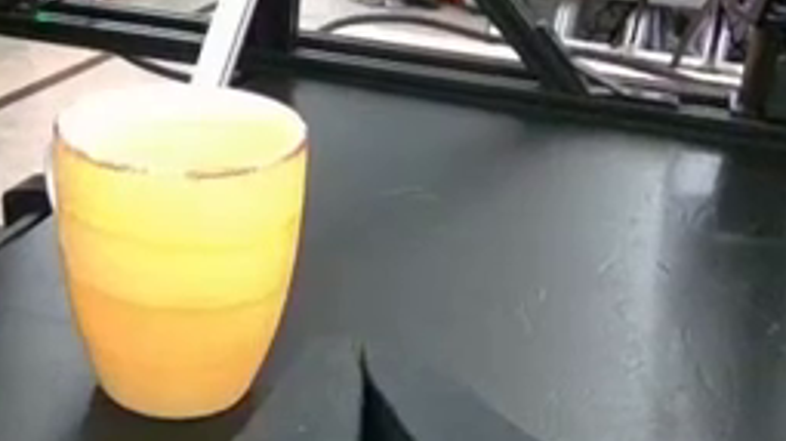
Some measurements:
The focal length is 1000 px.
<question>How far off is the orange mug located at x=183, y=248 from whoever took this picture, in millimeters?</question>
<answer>~314 mm</answer>
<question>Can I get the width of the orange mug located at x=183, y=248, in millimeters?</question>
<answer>~78 mm</answer>
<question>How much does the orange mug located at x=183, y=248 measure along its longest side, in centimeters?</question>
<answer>~12 cm</answer>
